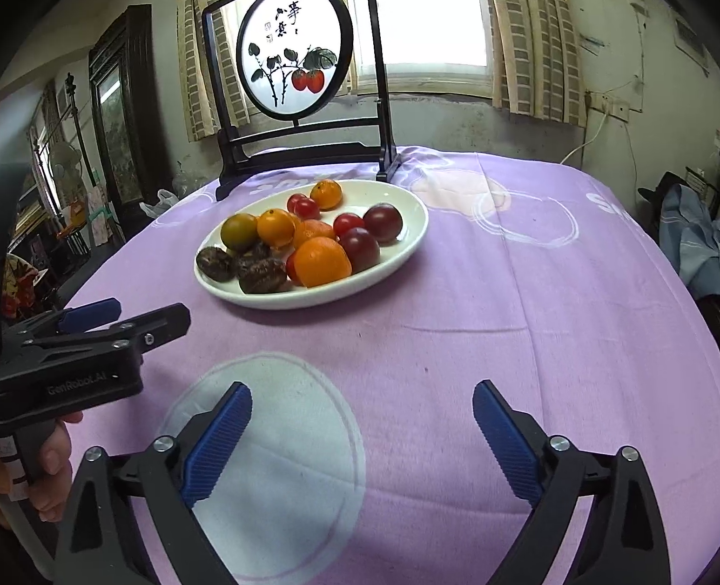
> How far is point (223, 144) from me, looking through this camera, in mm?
about 502 millimeters
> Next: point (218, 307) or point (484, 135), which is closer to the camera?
point (218, 307)
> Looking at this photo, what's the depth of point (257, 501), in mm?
about 123 millimeters
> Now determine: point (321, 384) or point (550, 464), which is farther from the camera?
point (321, 384)
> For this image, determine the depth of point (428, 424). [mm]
about 153 millimeters
